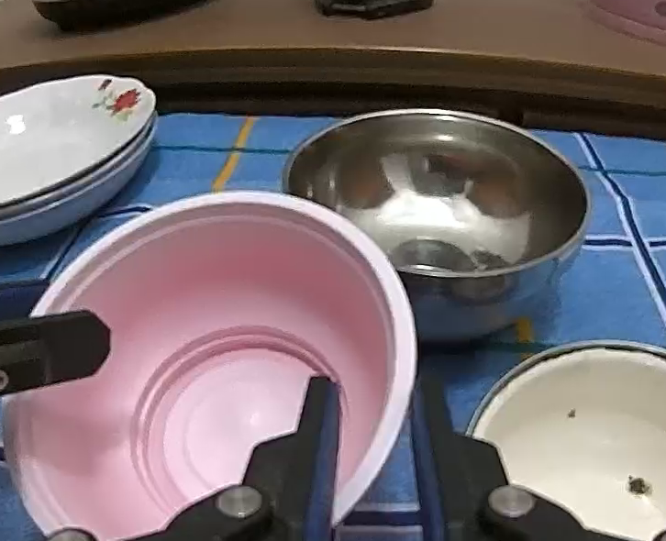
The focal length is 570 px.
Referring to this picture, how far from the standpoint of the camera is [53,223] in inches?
10.98

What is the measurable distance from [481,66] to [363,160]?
0.602 ft

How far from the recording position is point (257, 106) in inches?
16.79

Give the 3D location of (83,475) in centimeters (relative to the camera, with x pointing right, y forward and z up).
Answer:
(-7.5, 14.9, -6.2)

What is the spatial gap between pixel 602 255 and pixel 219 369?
0.204 metres

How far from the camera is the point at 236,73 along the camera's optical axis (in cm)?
40.9

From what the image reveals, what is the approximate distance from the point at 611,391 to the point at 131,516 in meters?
0.162

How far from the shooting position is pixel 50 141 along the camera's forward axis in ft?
1.241

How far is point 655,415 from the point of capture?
170mm

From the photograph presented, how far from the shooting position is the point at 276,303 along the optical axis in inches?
7.38

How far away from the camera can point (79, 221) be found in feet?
1.011

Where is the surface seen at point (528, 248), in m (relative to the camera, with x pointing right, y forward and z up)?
(0.083, 0.230, 0.009)

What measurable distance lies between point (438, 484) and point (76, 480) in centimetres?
11.3

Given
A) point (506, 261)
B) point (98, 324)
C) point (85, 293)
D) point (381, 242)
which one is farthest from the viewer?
point (381, 242)

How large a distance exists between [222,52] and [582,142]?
0.906 ft

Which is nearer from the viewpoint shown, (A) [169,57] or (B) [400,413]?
(B) [400,413]

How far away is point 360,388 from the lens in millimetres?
159

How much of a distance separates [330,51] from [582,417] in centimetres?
31.4

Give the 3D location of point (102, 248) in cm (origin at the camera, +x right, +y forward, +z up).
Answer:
(-7.2, 16.6, 0.6)

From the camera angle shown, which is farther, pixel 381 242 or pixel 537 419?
pixel 381 242

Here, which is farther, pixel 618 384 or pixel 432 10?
pixel 432 10

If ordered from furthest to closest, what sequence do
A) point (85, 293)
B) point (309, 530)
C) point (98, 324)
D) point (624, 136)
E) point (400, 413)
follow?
1. point (624, 136)
2. point (85, 293)
3. point (98, 324)
4. point (400, 413)
5. point (309, 530)

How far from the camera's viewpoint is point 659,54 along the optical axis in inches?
16.24
